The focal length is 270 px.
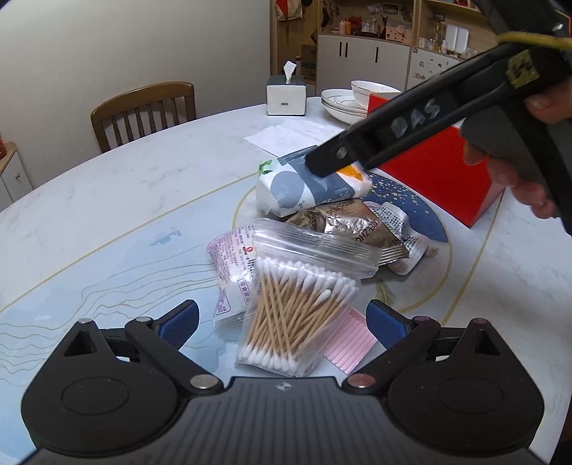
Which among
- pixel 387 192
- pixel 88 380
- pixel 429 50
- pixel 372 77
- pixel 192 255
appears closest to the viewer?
pixel 88 380

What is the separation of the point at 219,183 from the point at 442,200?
0.297 m

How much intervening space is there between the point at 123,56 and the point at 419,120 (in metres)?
1.165

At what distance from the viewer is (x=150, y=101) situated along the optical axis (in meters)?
0.906

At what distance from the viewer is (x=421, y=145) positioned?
30.1cm

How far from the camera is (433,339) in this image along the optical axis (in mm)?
78

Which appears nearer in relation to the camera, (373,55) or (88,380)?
(88,380)

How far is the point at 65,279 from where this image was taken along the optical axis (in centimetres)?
21.7

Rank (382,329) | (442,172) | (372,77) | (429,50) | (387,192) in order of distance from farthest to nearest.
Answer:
(372,77) > (429,50) > (387,192) > (442,172) > (382,329)

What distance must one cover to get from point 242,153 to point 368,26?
2.598 metres

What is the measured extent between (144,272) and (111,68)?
102.7 cm

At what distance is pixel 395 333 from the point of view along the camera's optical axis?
10.2 centimetres

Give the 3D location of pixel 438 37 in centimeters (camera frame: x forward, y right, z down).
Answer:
(145.3, 127.7, -165.3)

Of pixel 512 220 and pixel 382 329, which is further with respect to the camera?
pixel 512 220

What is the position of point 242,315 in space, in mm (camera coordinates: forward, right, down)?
(174, -27, 52)

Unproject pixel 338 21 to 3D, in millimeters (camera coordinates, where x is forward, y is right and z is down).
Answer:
(2016, 565, -2206)

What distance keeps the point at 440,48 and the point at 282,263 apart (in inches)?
94.20

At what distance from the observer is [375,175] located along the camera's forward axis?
365 millimetres

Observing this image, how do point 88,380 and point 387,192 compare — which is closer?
point 88,380

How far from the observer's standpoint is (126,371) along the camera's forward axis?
0.184ft

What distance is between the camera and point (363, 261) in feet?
0.524

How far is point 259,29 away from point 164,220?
127.9 centimetres

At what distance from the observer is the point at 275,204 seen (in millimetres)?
224
